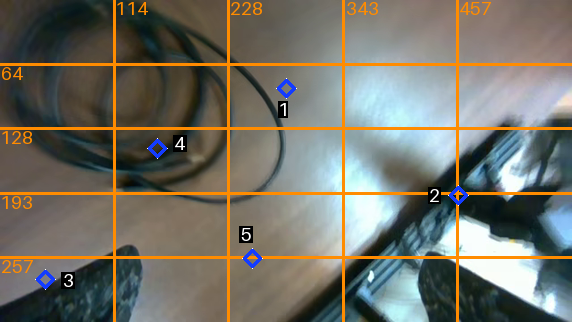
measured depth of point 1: 351 mm
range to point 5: 382 mm
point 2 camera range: 502 mm
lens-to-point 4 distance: 300 mm
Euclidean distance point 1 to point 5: 221 mm
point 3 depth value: 280 mm
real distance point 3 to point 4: 165 mm
